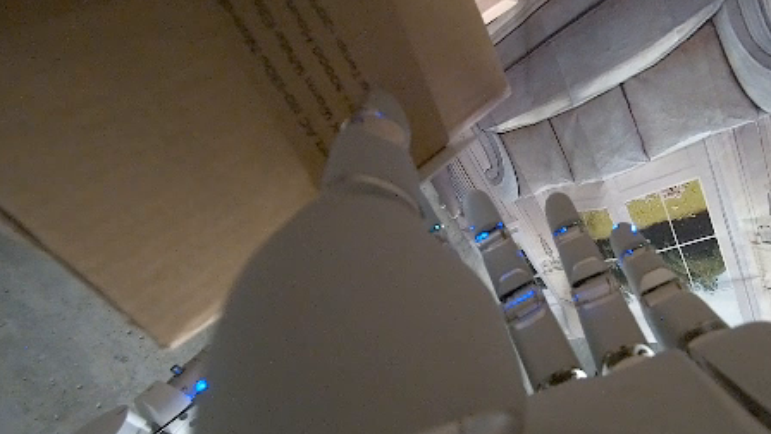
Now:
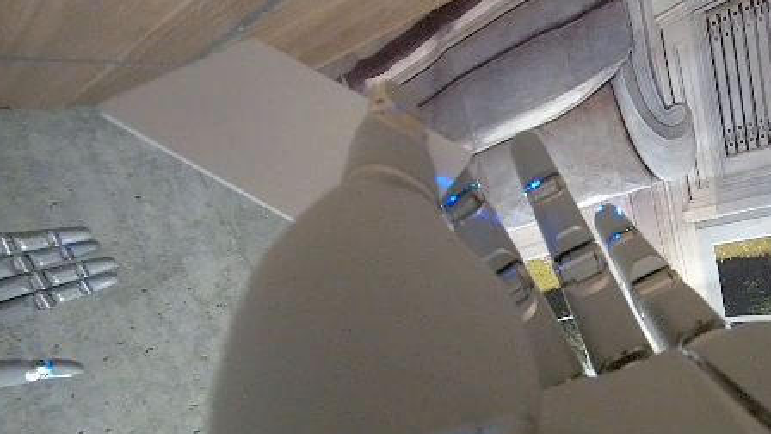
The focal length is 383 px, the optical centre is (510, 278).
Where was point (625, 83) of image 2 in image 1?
[729, 18]
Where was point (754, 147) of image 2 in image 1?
out of view
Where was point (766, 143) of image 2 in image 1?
out of view
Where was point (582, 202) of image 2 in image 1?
[683, 141]
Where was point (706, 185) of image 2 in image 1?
out of view
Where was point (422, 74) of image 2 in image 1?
[512, 35]
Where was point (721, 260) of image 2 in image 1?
out of view
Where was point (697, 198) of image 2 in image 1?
out of view
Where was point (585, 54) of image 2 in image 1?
out of view
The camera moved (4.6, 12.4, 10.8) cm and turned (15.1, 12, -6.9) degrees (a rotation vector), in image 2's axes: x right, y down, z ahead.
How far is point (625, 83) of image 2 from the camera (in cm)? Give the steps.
Same point in image 1: (729, 18)
Lens distortion: small, but non-square pixels can throw off triangulation
Depth: about 59.7 cm
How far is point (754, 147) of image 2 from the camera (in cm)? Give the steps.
Same point in image 1: out of view, so can't triangulate
Depth: about 55.0 cm
